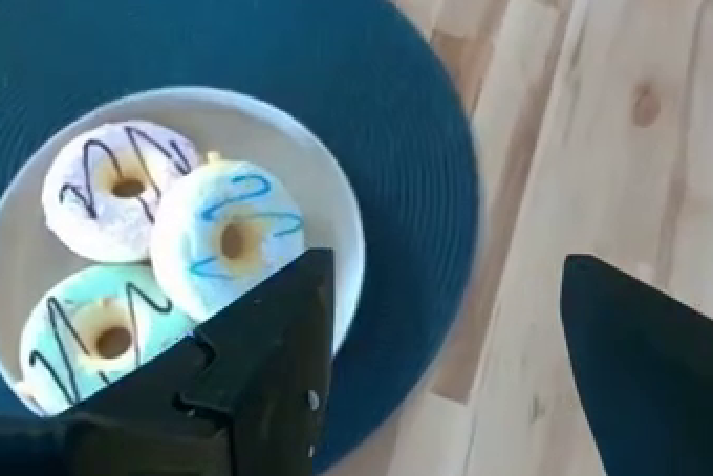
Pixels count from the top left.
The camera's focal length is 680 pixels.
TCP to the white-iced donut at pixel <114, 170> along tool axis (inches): 10
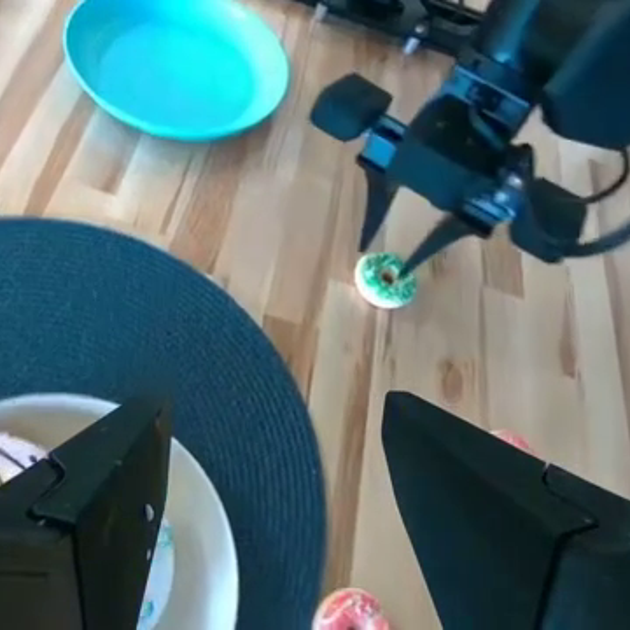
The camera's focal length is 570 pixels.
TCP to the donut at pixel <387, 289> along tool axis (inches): 13
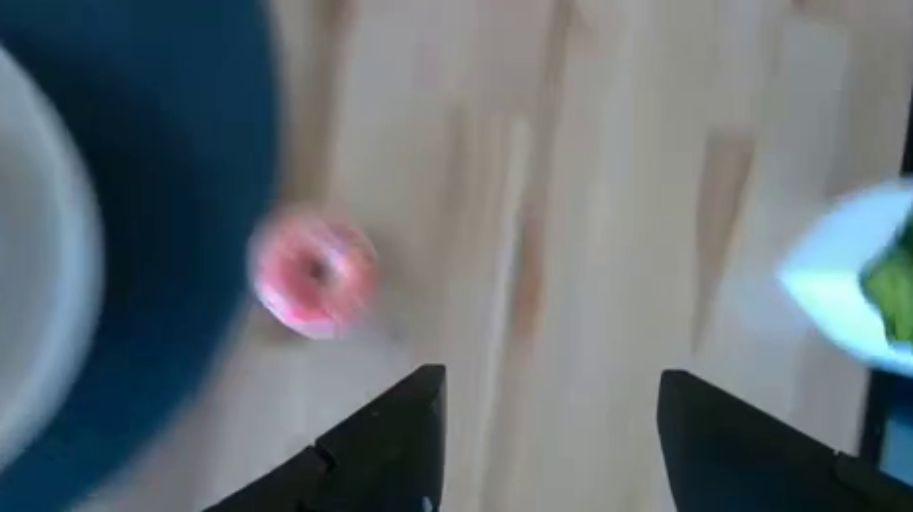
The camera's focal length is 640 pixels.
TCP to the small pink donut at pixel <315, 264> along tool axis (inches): 6
